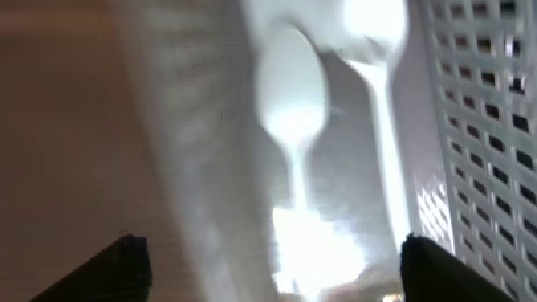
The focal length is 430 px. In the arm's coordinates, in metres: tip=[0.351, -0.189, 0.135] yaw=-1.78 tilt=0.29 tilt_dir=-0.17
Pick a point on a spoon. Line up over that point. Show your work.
Spoon: at (291, 92)
Spot straight below the gripper: (271, 128)
Error right in the image ≈ 0.011 m
Error up in the image ≈ 0.021 m
Image right, in the arm's axes = (cos(yaw), sin(yaw)) = (cos(-1.78), sin(-1.78)) = (-0.208, -0.978)
Image up, in the arm's axes = (-sin(yaw), cos(yaw)) = (0.978, -0.208)
Move = error right × image right + error up × image up = 0.011 × (-0.208, -0.978) + 0.021 × (0.978, -0.208) = (0.018, -0.015) m
New position = tip + move = (0.351, -0.189) + (0.018, -0.015) = (0.369, -0.204) m
Distance to move = √(0.018² + (-0.015)²) = 0.023 m
Lined up already (within 0.02 m)? 0.023 ≥ 0.02, so no
